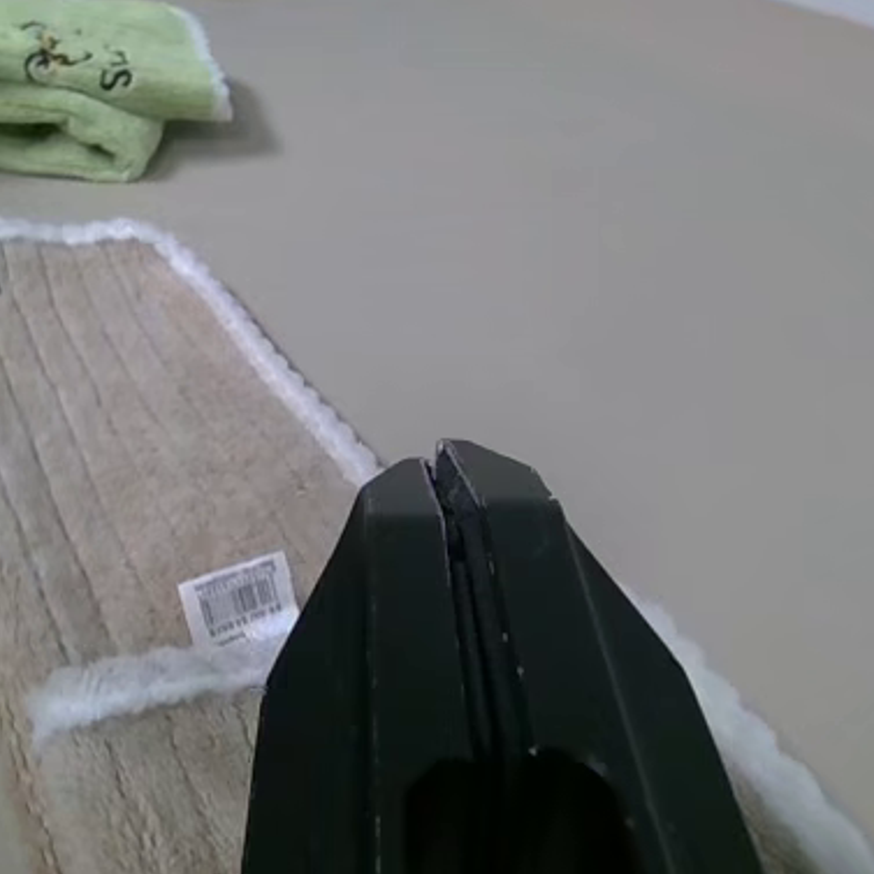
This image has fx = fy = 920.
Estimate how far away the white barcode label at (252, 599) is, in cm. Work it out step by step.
Real span ~ 2.5 cm
Endpoints: (185, 616), (293, 589)
Span in the image = sqrt((293 - 185)**2 + (616 - 589)**2) = 111 px
Depth = focal length * real span / span in the image = 920 * 2.5 / 111 = 20.7 cm
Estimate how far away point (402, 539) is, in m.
0.074
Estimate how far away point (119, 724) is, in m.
0.181
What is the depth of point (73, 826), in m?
0.165
